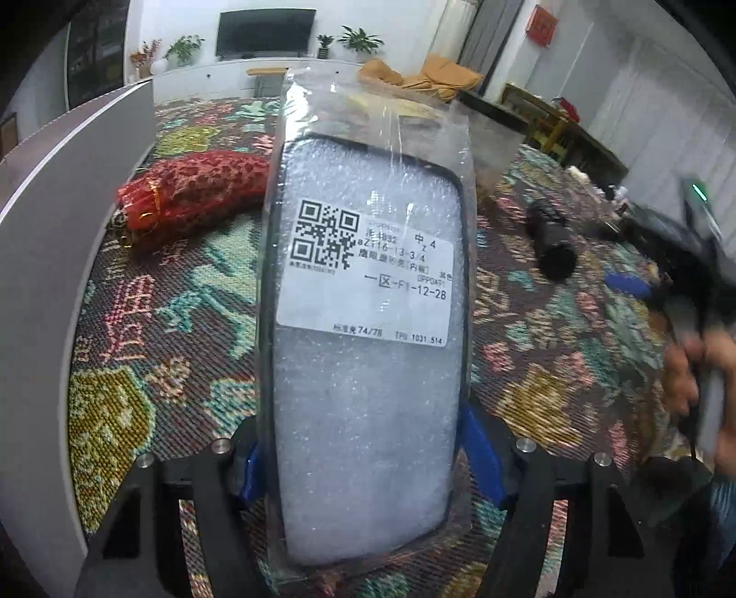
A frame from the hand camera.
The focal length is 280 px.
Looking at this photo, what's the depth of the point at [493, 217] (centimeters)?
29.1 centimeters.
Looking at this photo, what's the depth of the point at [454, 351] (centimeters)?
10.5 centimeters.
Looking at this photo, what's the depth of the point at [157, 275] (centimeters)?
16.3 centimeters.
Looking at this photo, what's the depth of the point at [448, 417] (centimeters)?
10.2 centimeters.
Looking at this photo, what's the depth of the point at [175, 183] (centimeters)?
15.4 centimeters.
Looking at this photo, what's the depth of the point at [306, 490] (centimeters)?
7.9 centimeters.
